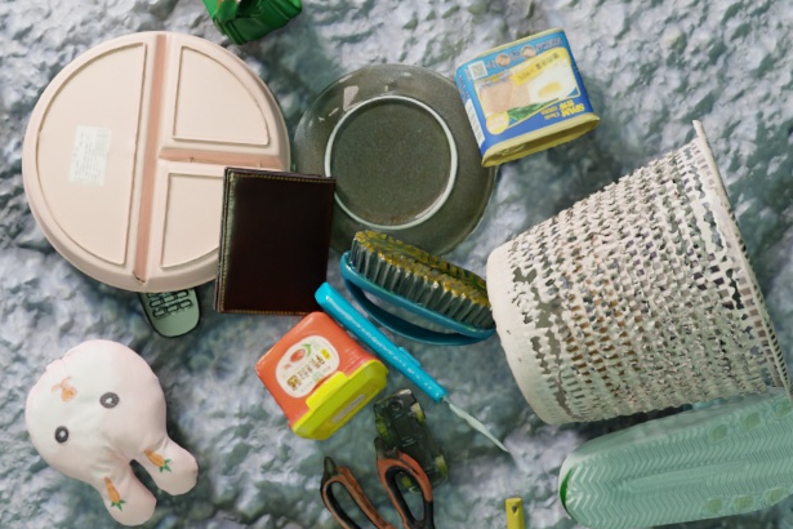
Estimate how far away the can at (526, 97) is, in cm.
98.6
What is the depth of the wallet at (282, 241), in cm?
99.4
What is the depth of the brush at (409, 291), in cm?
99.9
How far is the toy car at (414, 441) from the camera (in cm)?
101.3
